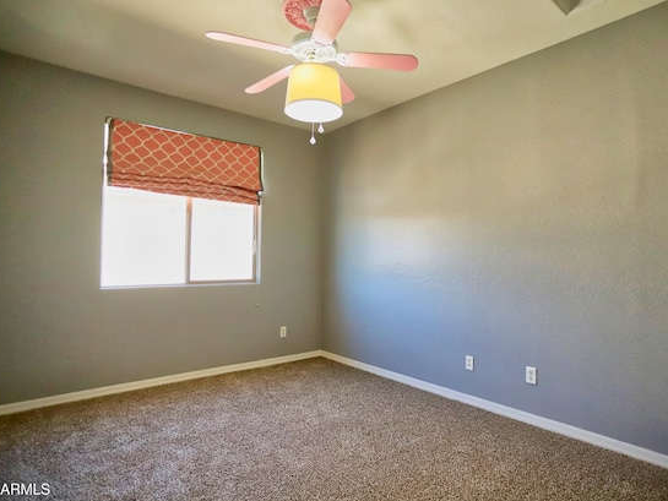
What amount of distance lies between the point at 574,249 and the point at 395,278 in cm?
159

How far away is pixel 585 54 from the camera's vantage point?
244 centimetres

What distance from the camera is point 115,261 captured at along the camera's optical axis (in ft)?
11.3

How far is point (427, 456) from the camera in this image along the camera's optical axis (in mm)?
2225

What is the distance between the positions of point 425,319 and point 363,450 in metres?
1.39

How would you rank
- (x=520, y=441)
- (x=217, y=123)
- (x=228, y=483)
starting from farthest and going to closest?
(x=217, y=123) > (x=520, y=441) > (x=228, y=483)

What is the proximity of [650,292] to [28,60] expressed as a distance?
441 centimetres

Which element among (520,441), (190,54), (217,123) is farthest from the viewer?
(217,123)

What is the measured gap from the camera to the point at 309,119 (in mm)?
2288

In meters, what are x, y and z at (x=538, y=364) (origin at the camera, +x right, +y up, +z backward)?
(1.39, -0.77, -2.63)

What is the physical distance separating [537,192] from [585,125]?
493mm

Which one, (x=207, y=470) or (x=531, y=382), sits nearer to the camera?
(x=207, y=470)

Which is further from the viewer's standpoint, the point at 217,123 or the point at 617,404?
the point at 217,123

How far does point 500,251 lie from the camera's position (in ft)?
9.43

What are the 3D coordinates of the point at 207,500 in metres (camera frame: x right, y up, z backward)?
(-0.58, -1.15, -1.86)

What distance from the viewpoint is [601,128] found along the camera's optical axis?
92.7 inches

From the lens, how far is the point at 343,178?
432 cm

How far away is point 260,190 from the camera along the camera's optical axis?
4.15m

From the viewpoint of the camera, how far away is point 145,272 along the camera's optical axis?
3.60m

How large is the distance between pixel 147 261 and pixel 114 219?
44 cm

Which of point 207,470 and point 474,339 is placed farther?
point 474,339

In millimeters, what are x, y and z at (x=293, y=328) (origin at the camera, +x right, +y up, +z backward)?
(-437, -863, -4397)

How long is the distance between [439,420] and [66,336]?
2856 millimetres
